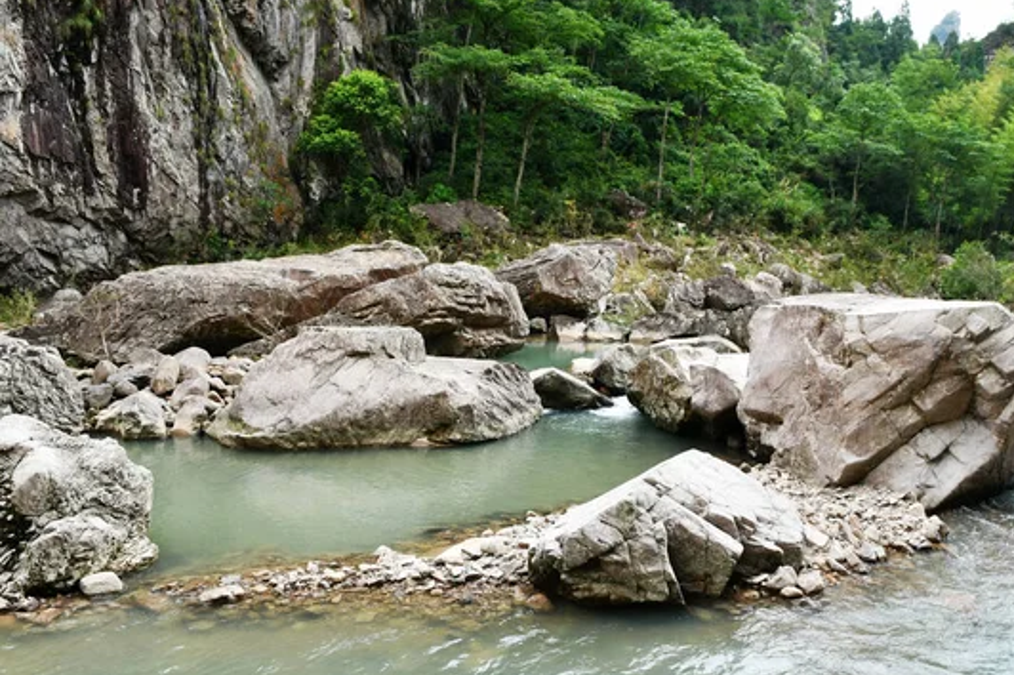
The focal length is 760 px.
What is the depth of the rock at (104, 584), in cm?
560.9
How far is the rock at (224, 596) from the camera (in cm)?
556.2
